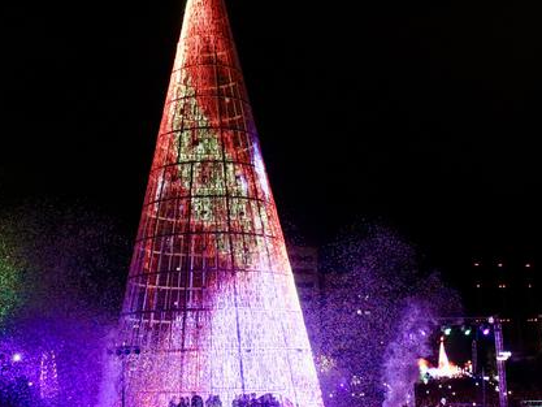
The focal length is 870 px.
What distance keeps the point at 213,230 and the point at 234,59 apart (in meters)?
4.66

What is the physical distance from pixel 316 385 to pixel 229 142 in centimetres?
623

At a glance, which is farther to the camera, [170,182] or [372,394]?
[372,394]

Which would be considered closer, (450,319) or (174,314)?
(174,314)

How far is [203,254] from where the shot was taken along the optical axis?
69.4ft

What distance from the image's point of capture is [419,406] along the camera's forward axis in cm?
3952

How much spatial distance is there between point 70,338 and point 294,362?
54.0ft

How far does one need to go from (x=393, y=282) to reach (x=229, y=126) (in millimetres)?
33144

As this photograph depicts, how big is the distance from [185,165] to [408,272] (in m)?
32.6

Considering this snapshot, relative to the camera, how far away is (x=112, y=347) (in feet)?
70.2

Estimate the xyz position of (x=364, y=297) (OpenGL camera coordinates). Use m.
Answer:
(7.02, -7.03, -66.49)

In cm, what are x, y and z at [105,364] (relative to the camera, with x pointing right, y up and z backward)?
(-423, -412, -2225)

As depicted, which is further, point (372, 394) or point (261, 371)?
point (372, 394)

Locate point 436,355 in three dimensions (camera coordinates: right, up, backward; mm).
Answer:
(13172, -12137, -71201)

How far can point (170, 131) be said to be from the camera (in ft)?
71.1

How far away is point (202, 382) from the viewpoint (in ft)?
66.6

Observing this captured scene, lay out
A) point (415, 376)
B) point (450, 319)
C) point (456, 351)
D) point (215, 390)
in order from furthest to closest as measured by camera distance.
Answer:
point (456, 351), point (415, 376), point (450, 319), point (215, 390)

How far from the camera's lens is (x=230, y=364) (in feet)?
66.8

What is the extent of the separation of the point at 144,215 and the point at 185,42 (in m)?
4.60

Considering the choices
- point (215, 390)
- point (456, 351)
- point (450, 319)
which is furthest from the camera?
point (456, 351)

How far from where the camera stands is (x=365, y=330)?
59.8 metres

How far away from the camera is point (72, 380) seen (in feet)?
104

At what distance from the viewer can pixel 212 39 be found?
72.3 feet
